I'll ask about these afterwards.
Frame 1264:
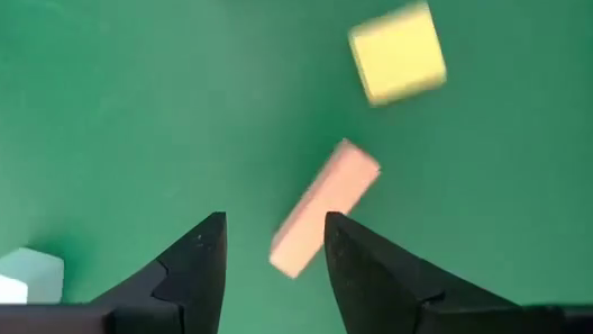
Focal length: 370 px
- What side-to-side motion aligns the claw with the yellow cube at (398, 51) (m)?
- 0.051 meters to the right
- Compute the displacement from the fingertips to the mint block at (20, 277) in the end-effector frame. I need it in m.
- 0.128 meters to the left; 0.061 meters down; 0.061 meters forward
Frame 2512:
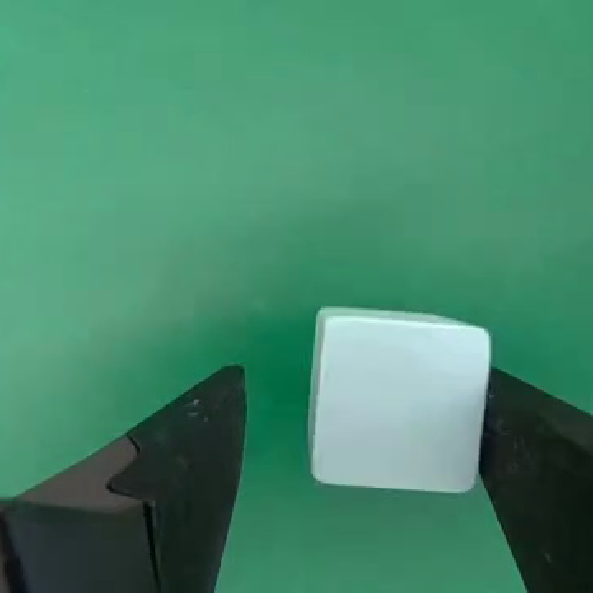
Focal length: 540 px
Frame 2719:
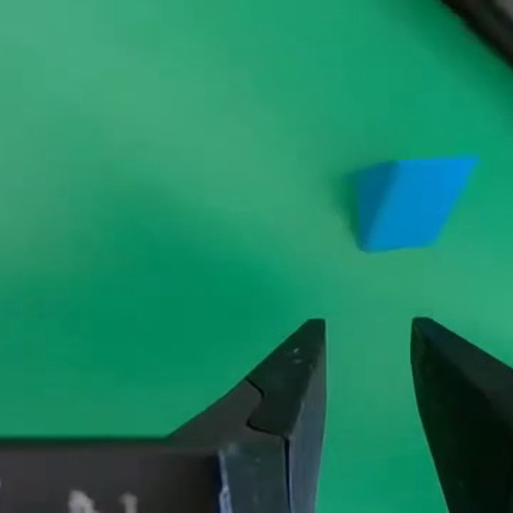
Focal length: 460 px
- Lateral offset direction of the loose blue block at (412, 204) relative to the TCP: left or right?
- Right
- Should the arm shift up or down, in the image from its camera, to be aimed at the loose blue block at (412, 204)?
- Up
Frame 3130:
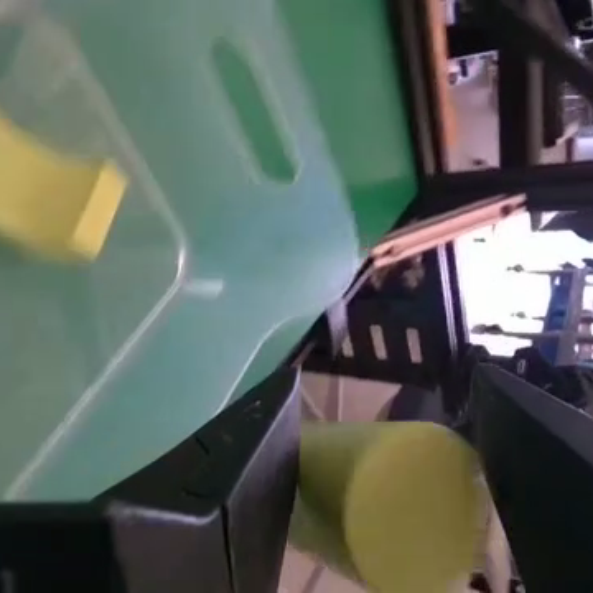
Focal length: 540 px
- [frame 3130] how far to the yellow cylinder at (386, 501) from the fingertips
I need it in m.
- 0.033 meters
